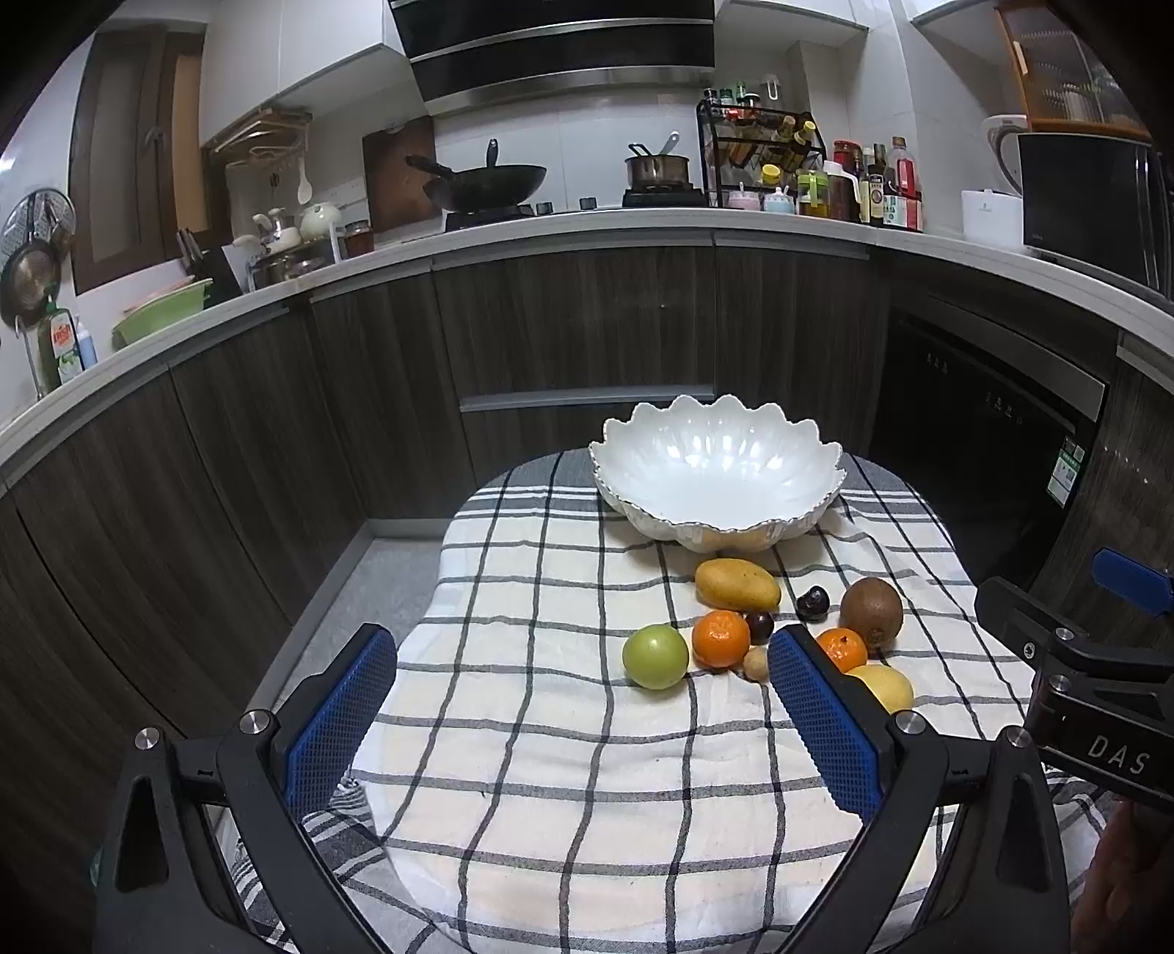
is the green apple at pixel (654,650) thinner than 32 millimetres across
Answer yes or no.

no

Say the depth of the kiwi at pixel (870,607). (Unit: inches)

11.5 inches

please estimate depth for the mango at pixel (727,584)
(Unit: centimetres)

35.7 centimetres

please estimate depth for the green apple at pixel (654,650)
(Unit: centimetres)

29.5 centimetres

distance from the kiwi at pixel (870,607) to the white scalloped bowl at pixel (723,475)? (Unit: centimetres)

27.8 centimetres

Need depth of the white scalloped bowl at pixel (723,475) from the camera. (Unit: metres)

0.542 metres

